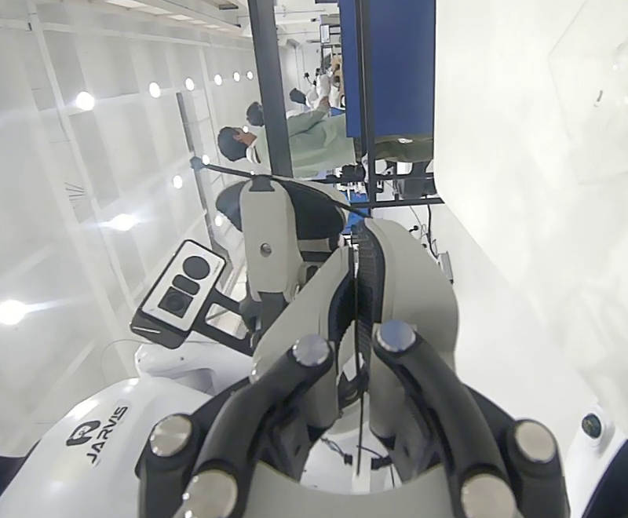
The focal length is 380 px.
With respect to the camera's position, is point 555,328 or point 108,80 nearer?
point 555,328

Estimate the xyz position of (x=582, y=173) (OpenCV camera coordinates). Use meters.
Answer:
(0.196, -0.061, 0.253)

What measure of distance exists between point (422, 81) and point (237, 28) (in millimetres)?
5951

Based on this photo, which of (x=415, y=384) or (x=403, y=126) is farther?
(x=403, y=126)

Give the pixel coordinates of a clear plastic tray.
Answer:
(584, 107)

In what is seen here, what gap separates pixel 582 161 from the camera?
0.827 feet

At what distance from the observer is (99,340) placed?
4381 millimetres

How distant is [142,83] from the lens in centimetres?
520.2

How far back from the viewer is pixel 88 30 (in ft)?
14.20

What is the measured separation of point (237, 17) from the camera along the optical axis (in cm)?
647.7

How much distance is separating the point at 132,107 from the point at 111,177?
3.516 feet

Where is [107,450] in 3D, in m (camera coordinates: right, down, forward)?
(-0.208, 0.195, 0.392)

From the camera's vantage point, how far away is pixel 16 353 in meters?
3.50

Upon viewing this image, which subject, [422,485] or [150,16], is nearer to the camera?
[422,485]

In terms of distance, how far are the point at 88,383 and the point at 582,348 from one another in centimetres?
488.5

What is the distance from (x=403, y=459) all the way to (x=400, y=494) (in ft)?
0.10

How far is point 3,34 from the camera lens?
337.3 cm

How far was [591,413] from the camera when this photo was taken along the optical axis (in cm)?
70.5
